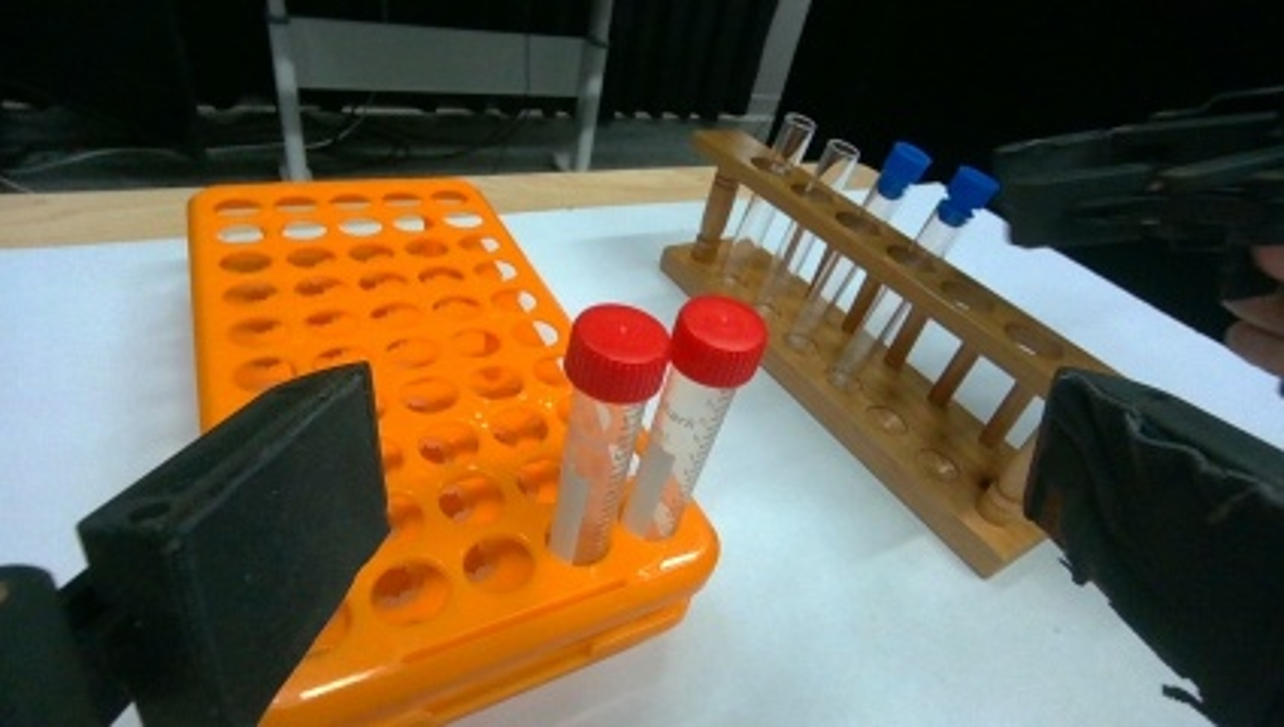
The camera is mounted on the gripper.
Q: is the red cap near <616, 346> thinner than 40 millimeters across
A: Yes
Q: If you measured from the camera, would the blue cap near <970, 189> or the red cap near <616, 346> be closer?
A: The red cap
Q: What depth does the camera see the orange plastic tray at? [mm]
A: 257 millimeters
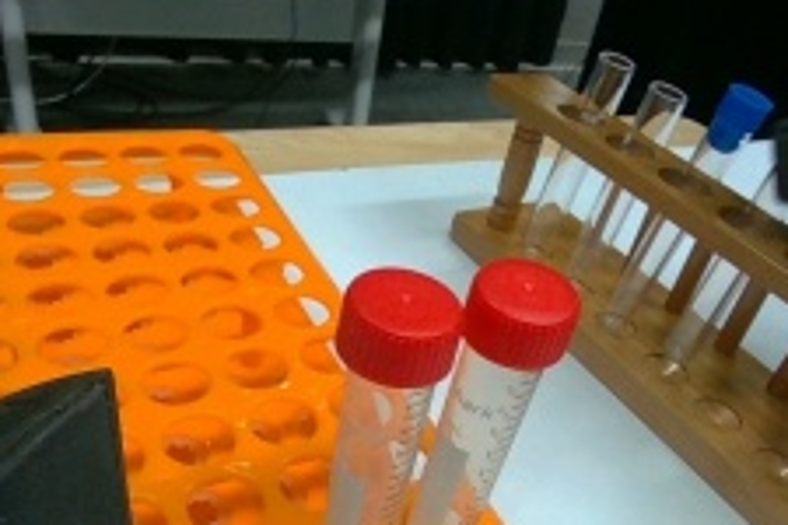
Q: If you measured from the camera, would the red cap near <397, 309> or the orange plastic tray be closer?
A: The red cap
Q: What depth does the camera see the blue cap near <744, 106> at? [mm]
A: 261 millimeters
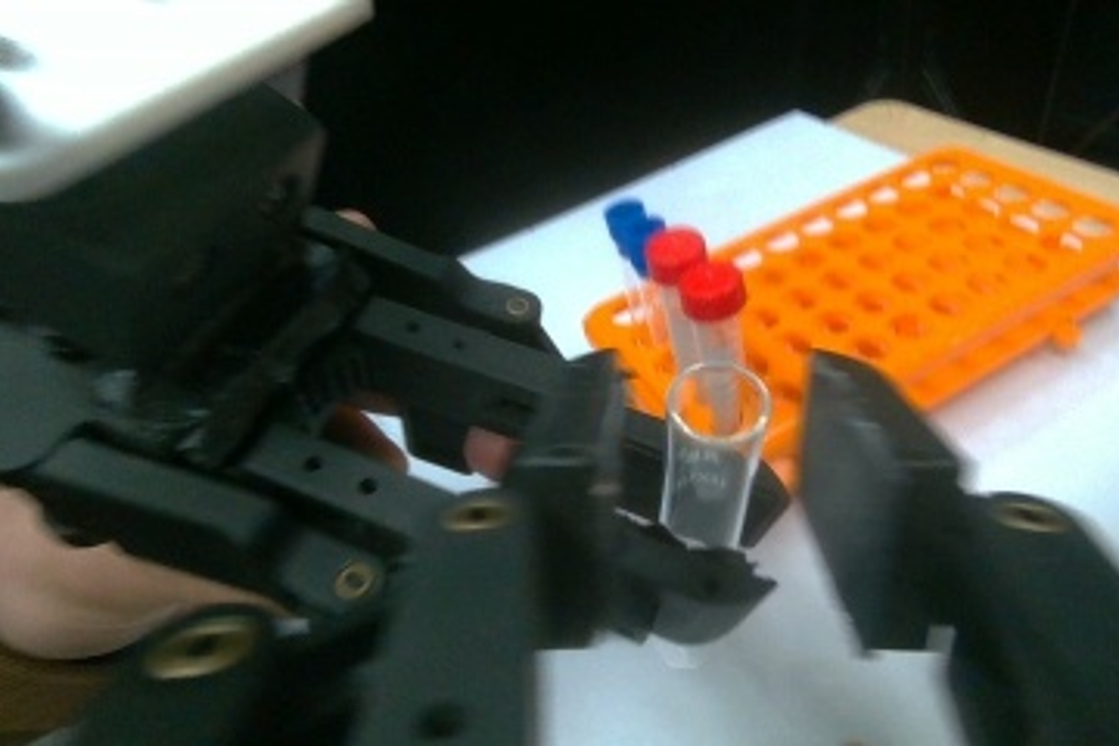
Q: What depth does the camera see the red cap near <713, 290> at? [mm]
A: 206 millimeters
